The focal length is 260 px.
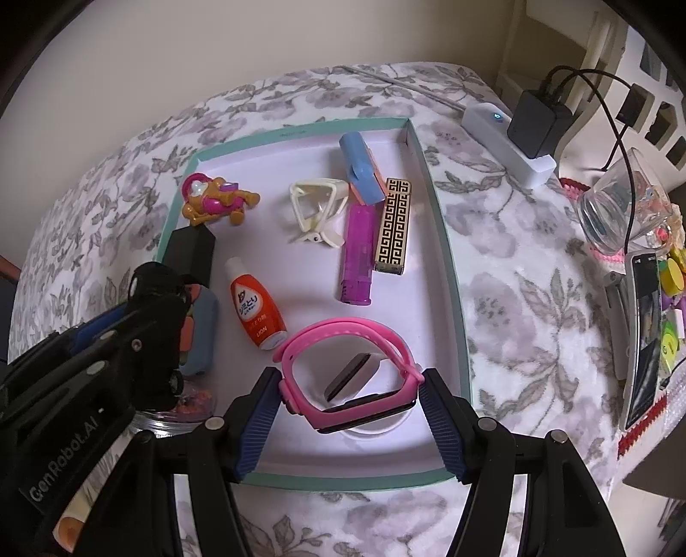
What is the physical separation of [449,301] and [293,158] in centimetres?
19.9

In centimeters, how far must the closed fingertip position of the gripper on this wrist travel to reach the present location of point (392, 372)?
4.8

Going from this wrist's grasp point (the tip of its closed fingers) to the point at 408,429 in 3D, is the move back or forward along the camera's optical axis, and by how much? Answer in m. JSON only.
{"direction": "forward", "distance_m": 0.025}

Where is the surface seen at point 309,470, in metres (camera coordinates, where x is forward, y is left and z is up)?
(0.150, 0.025, -0.113)

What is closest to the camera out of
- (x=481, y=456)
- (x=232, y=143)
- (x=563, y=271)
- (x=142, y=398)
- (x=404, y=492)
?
(x=481, y=456)

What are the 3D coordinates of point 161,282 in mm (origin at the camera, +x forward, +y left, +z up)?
(105, 91, 9)

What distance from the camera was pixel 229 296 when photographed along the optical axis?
19.3cm

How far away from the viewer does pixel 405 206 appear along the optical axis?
0.186 meters

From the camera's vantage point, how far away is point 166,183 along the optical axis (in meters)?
0.251

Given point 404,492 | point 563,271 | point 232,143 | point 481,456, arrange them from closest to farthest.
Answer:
point 481,456, point 404,492, point 563,271, point 232,143

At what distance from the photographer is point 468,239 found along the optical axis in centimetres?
19.2

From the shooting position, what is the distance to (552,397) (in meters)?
0.149

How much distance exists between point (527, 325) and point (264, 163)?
281 millimetres

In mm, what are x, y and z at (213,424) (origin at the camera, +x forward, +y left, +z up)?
(74, 45, -42)

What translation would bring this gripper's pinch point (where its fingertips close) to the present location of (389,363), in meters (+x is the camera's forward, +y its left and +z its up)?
(0.039, -0.026, -0.003)

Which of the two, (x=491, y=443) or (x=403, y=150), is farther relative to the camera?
(x=403, y=150)

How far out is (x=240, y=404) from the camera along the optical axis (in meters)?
0.088

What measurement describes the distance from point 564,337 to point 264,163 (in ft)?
1.053

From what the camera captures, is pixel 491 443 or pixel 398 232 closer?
pixel 491 443

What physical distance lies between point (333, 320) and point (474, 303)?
0.376 feet

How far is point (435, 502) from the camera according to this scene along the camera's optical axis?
0.136 metres

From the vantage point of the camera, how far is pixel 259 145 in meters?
0.225

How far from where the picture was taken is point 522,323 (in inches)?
6.64

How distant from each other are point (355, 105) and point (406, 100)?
0.215 feet

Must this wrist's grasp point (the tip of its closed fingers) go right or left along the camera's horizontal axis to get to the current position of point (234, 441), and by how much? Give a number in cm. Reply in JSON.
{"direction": "left", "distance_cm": 3.7}

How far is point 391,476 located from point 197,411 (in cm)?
12.4

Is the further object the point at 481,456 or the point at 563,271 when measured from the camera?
the point at 563,271
